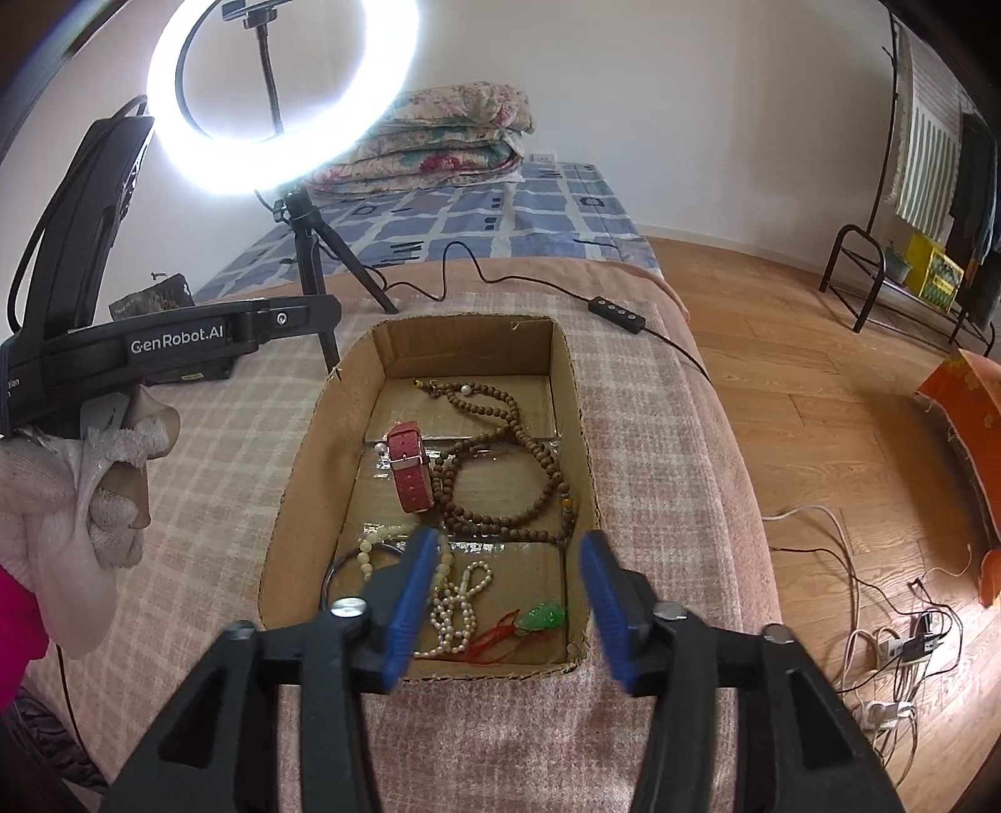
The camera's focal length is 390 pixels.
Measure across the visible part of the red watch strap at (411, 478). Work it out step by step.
True size ≈ 5.7 cm
Endpoints: (402, 422), (417, 512)
Size in the image = √((417 - 402)² + (512 - 422)²) = 91 px
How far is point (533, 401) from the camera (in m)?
0.32
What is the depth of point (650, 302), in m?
0.43
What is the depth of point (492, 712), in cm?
17.5
